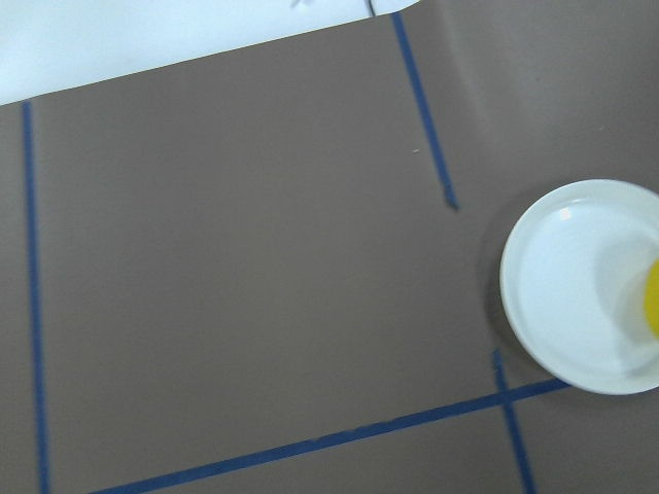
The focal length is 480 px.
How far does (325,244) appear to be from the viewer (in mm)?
470

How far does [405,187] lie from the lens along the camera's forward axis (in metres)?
0.482

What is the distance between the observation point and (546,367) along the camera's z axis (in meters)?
0.424

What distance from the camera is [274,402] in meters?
0.436

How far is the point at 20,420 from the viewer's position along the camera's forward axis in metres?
0.443

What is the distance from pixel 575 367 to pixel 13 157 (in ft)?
1.964

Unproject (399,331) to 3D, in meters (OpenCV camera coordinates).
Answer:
(0.065, 0.078, 0.447)

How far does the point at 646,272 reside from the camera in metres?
0.446

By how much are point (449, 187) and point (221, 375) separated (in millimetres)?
286

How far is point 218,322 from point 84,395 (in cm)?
14.0

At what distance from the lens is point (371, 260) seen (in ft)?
1.524

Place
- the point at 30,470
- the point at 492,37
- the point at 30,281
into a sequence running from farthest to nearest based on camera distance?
the point at 492,37
the point at 30,281
the point at 30,470

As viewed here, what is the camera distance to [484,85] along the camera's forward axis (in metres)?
0.506

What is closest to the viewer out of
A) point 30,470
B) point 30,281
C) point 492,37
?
point 30,470

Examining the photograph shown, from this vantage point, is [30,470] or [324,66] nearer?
[30,470]

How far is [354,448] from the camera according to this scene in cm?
42.4

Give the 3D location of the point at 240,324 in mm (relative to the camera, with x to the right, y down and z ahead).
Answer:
(-85, 72, 455)

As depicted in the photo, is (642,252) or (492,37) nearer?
(642,252)

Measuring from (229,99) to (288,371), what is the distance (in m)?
0.292

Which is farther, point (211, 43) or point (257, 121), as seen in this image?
point (211, 43)

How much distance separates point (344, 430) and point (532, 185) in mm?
299

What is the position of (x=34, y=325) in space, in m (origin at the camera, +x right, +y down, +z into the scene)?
(-0.287, 0.075, 0.465)

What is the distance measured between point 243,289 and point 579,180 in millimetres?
350
